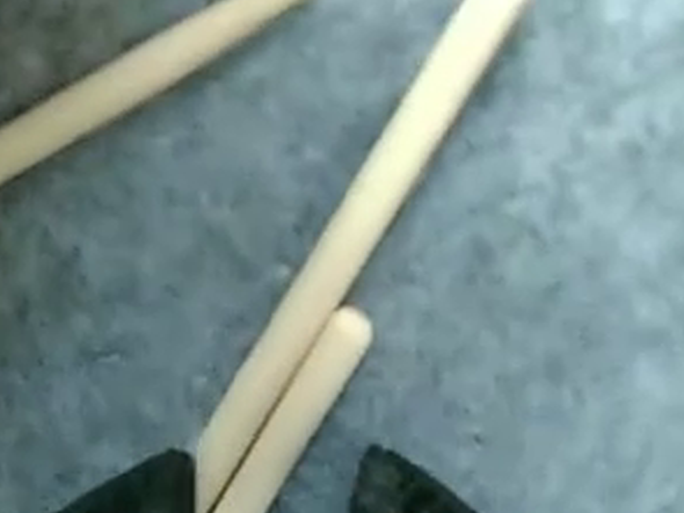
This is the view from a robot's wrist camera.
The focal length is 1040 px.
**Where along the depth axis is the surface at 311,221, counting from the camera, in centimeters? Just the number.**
12.4

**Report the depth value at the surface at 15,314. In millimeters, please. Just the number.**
133

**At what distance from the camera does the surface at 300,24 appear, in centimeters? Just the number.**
12.1

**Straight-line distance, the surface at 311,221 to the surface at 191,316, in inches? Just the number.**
0.8

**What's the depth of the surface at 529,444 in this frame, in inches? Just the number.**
4.8

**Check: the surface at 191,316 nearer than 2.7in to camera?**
Nope

